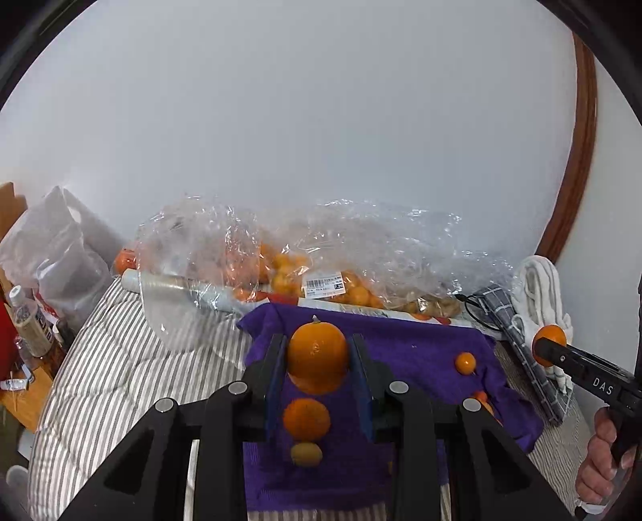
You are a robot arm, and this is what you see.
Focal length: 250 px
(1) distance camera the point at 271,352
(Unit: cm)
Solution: about 10.0 centimeters
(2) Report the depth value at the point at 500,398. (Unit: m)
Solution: about 0.234 meters
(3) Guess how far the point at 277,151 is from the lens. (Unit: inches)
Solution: about 13.0 inches
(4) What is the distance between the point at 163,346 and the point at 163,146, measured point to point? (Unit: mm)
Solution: about 302 millimeters
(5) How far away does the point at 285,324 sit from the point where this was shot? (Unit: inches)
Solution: about 10.7 inches
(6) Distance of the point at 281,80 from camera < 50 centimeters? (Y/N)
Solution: Y
